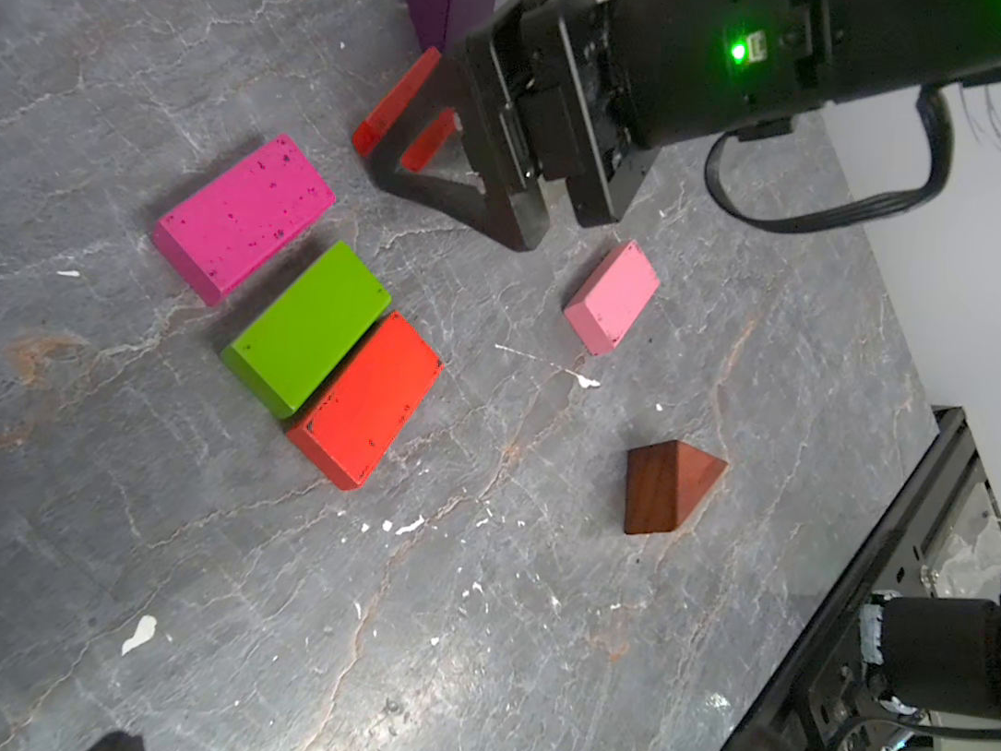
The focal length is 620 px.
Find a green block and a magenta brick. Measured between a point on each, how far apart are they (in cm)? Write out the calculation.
Green block: at (294, 344), depth ≈ 21.1 cm
Magenta brick: at (227, 229), depth ≈ 20.6 cm
Difference in the image plane ≈ 4.1 cm
Depth difference = 21.1 - 20.6 = 0.5 cm
Total distance = √(difference in the image plane² + depth difference²) = √(4.1² + 0.5²) = 4.1 cm
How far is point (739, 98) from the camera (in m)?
0.180
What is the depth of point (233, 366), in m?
0.207
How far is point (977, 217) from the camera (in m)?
0.528
